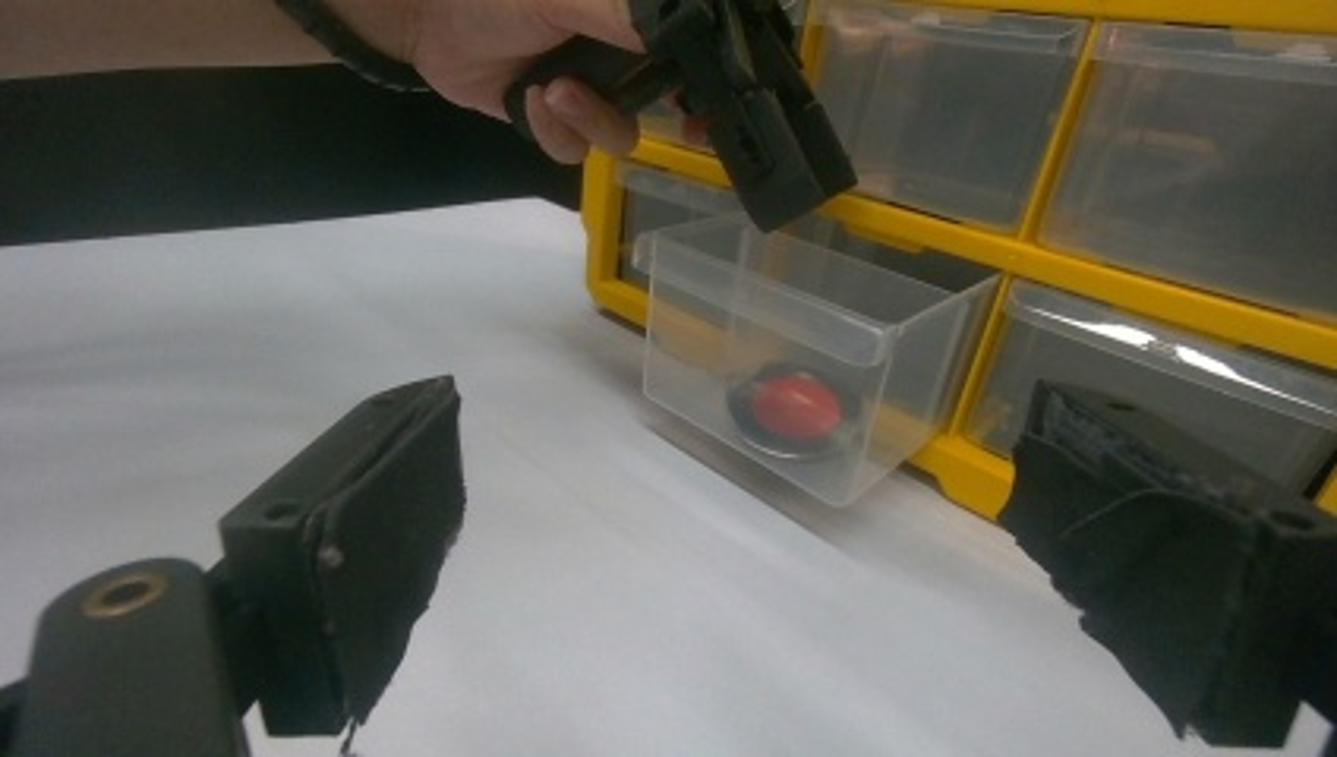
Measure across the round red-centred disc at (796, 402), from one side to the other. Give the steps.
Real size: about 2.8 cm
Edge pixels: (796, 373), (796, 440)
Apparent size = 440 - 373 = 67 px
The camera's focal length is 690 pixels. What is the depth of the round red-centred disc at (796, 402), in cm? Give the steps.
Depth = focal length * real size / apparent size = 690 * 2.8 / 67 = 28.8 cm
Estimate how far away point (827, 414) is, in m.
0.259
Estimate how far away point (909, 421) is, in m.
0.276
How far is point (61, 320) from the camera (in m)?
0.384
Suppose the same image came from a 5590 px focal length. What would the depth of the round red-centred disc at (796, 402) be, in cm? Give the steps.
Depth = focal length * real size / apparent size = 5590 * 2.8 / 67 = 233.6 cm
